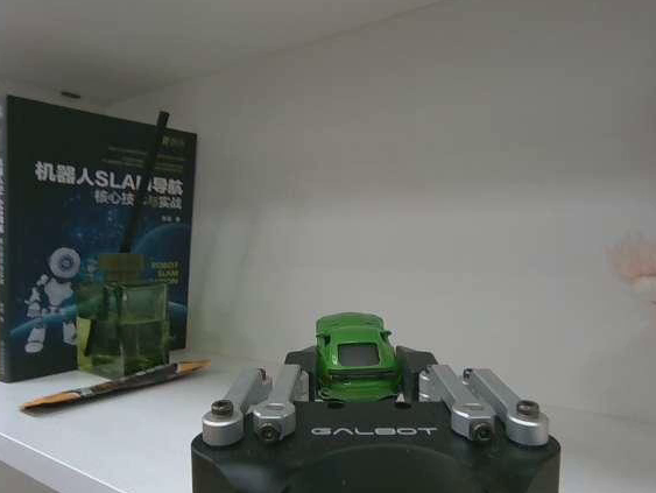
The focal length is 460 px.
**Question:** Let me know the depth of the green diffuser bottle @ 124,328. Give it in centimeters.
**Answer:** It's 40.2 centimetres away.

**Question:** Depth reading at pixel 39,13 (centimeters)?
**Answer:** Close to 40.1 centimetres.

**Question:** Straight-line distance, the green diffuser bottle @ 124,328 to pixel 506,335 (centimeters)?
**Answer:** It comes to 32.1 centimetres.

**Question:** Next, the distance between pixel 534,379 and pixel 583,224. Give it in centimeters.
**Answer:** Around 11.9 centimetres, point to point.

